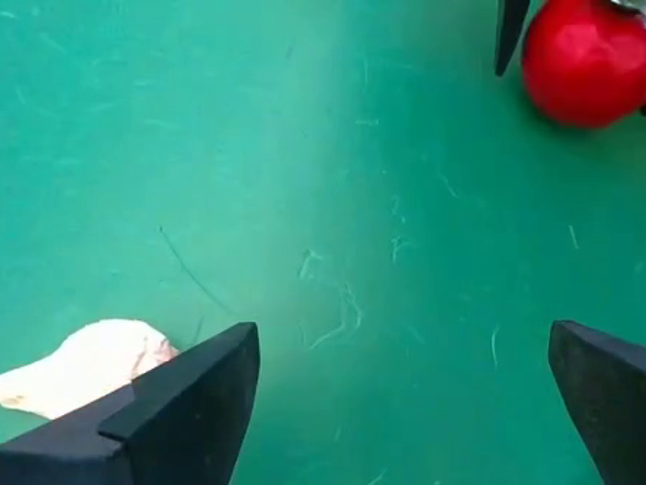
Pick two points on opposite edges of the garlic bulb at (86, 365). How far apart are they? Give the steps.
Actual span ≈ 5.8 cm
Endpoints: (7, 407), (155, 329)
Span in the image = √((155 - 7)² + (407 - 329)²) = 167 px
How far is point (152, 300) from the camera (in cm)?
19.0
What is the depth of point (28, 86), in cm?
20.6
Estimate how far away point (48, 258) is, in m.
0.19
